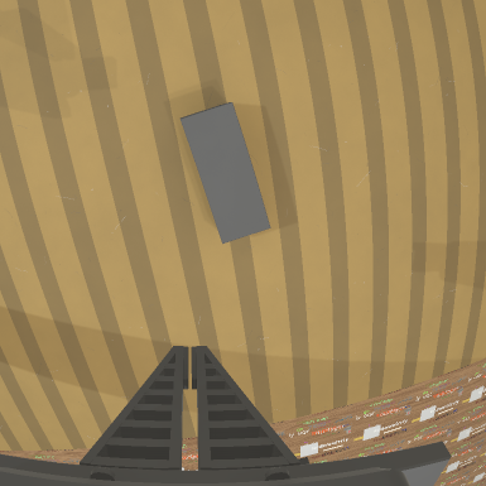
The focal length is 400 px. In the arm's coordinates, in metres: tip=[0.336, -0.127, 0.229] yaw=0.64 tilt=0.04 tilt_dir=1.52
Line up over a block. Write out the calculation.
Block: pixel (226, 172)
Where the gripper would land: (184, 209)
Offset right in the picture ≈ 0.028 m
Offset up in the picture ≈ 0.034 m
Picture right, in the arm's axes = (cos(yaw), sin(yaw)) = (cos(0.64), sin(0.64)) = (0.802, 0.597)
Picture up, in the arm's axes = (-sin(yaw), cos(yaw)) = (-0.597, 0.802)
Move = offset right · picture right + offset up · picture up = 0.028 · (0.802, 0.597) + 0.034 · (-0.597, 0.802) = (0.002, 0.044) m
Target = tip + move = (0.336, -0.127) + (0.002, 0.044) = (0.338, -0.083) m
Distance to move = √(0.002² + 0.044²) = 0.044 m
Already lined up (within 0.02 m)? 0.044 ≥ 0.02, so no
